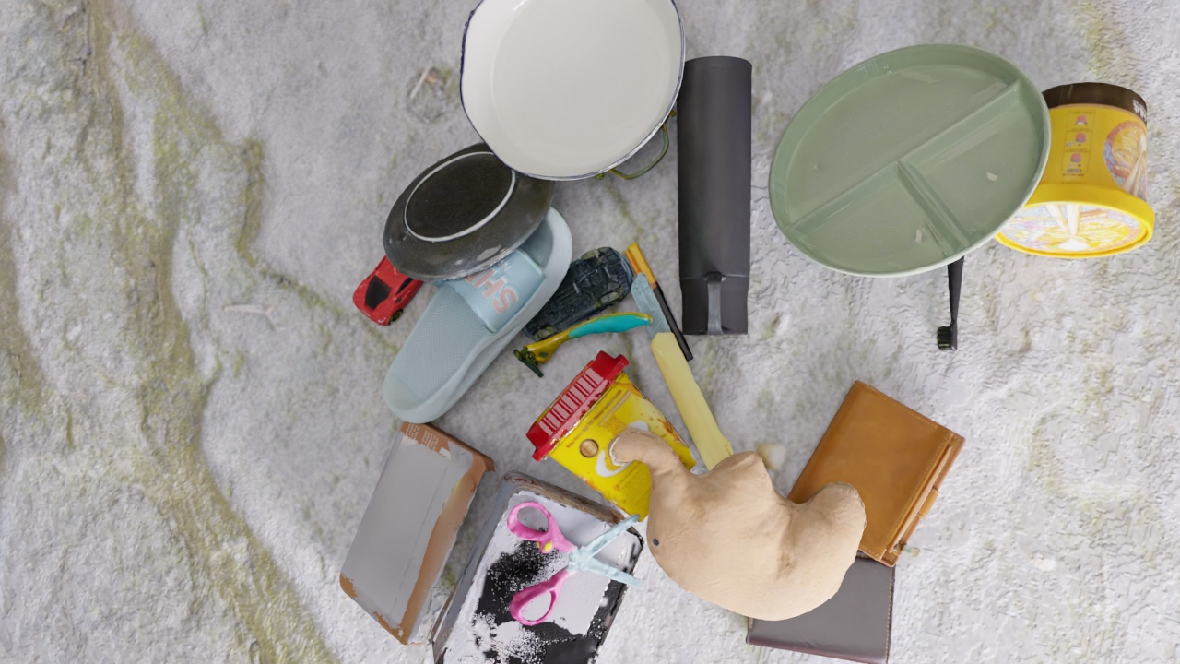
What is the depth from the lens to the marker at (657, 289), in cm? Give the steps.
Opposite edges: (630, 245), (691, 360)
Real size parallel to the image plane: about 12.3 cm
Size in the image = sqrt((691 - 630)^2 + (360 - 245)^2) = 130 px
Focal length: about 850 px
Depth = focal length * real size / size in the image = 850 * 12.3 / 130 = 80.4 cm
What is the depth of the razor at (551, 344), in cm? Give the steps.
Opposite edges: (527, 366), (639, 312)
Real size parallel to the image plane: about 11.5 cm
Size in the image = sqrt((639 - 527)^2 + (366 - 312)^2) = 124 px
Depth = focal length * real size / size in the image = 850 * 11.5 / 124 = 78.8 cm
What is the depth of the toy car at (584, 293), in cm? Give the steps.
Opposite edges: (522, 330), (632, 271)
Real size parallel to the image plane: about 11.9 cm
Size in the image = sqrt((632 - 522)^2 + (330 - 271)^2) = 125 px
Depth = focal length * real size / size in the image = 850 * 11.9 / 125 = 80.9 cm
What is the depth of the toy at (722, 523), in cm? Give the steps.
Opposite edges: (609, 452), (862, 538)
Real size parallel to the image plane: about 21.7 cm
Size in the image = sqrt((862 - 609)^2 + (538 - 452)^2) = 267 px
Depth = focal length * real size / size in the image = 850 * 21.7 / 267 = 69.1 cm
